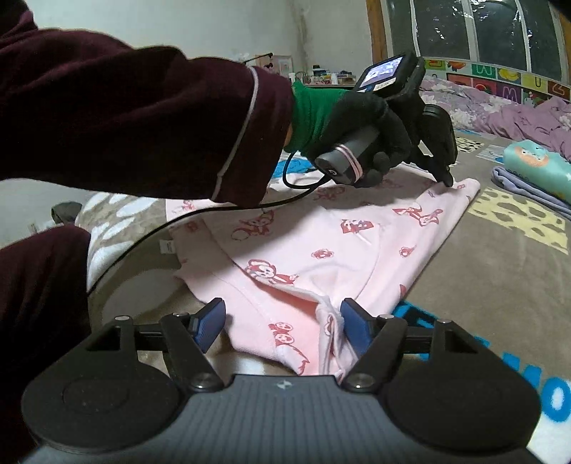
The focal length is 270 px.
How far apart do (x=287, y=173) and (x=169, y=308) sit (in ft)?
0.966

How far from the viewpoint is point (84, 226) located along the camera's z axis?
365 mm

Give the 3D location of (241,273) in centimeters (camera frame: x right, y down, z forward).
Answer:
(-3.1, 2.6, 20.2)

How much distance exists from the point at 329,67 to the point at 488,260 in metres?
2.268

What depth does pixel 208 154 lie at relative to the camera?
17.6 centimetres

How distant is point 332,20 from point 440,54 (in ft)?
3.231

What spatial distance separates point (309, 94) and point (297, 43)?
236.7cm

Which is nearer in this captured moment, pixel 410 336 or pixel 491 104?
pixel 410 336

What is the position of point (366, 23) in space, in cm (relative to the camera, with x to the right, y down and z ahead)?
(63.5, -163.6, 143.1)

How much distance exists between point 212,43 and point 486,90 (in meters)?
1.877

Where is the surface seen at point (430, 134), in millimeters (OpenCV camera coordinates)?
(159, -113, 237)

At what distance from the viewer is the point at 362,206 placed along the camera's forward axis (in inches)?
10.73

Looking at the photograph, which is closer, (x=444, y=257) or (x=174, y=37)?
(x=444, y=257)

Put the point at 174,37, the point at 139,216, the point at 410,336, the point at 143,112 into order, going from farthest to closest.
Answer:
1. the point at 174,37
2. the point at 139,216
3. the point at 143,112
4. the point at 410,336

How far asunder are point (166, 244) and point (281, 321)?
161 mm

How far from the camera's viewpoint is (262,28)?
1667mm

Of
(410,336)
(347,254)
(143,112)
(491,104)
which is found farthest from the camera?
(491,104)

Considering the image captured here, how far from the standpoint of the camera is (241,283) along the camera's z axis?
193mm

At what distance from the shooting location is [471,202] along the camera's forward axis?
0.924 ft

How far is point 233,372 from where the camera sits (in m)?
0.136

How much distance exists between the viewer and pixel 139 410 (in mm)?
41

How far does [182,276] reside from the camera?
0.667 ft

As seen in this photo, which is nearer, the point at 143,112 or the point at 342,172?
the point at 143,112
